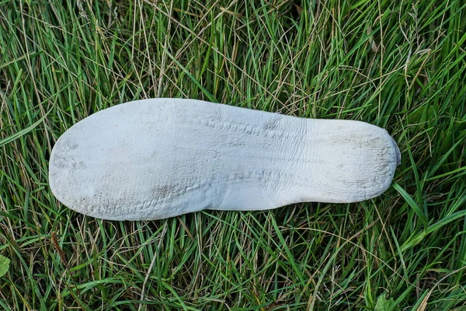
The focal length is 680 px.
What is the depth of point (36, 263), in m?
0.549
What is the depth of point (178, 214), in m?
0.535
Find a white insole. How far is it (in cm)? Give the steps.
Pixel: (213, 161)
Opposite edges: (52, 161), (397, 158)
Apparent span = sqrt((397 - 52)^2 + (161 - 158)^2) = 345 px
Real span ≈ 26.7 cm
Distance from the camera = focal length * real span / apparent span = 680 * 26.7 / 345 = 52.6 cm
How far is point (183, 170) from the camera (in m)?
0.525
